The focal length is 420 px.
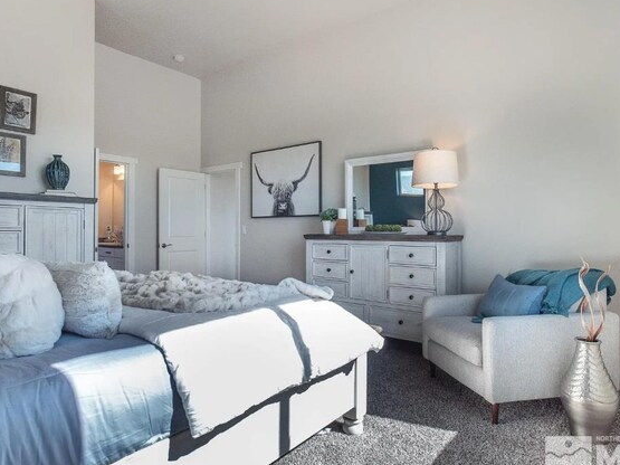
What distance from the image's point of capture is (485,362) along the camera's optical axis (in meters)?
2.07

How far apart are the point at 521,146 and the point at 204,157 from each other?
13.2ft

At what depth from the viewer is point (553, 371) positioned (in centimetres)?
209

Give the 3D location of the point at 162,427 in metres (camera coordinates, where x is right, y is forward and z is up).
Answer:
(-0.43, 1.22, -0.56)

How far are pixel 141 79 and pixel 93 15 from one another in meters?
1.34

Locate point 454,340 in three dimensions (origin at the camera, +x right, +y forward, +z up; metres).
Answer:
(0.81, 2.33, -0.61)

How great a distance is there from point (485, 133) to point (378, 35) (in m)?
1.52

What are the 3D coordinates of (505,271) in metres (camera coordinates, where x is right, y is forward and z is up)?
(1.57, 3.30, -0.31)

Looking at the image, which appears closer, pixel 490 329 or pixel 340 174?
pixel 490 329

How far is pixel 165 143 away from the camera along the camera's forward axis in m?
5.38

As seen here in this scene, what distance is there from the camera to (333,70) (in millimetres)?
4399

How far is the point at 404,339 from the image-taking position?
341 centimetres

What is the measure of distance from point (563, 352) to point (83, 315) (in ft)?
7.13

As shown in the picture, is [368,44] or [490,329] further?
[368,44]

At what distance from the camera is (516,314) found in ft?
7.53

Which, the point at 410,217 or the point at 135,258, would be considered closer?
the point at 410,217

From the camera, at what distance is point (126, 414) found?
112cm

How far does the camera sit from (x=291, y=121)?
15.7ft

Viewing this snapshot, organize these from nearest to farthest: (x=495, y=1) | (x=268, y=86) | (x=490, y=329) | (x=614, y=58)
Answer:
(x=490, y=329)
(x=614, y=58)
(x=495, y=1)
(x=268, y=86)

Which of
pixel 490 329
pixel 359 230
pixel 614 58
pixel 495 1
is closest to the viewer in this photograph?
pixel 490 329

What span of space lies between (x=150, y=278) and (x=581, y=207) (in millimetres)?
2906

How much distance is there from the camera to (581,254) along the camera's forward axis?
2.95 m

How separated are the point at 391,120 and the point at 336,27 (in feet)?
4.08
